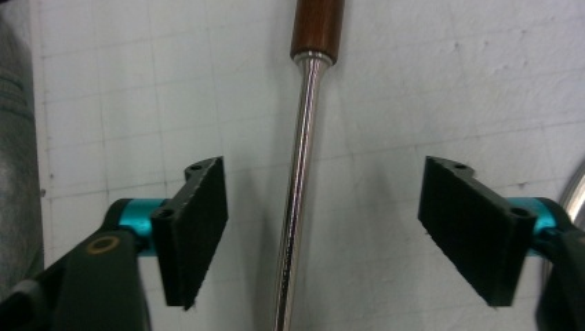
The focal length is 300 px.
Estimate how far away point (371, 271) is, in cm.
10.9
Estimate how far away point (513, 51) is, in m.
0.112
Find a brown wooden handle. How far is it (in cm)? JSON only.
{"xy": [315, 29], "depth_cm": 10.7}
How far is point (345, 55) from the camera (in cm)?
11.6
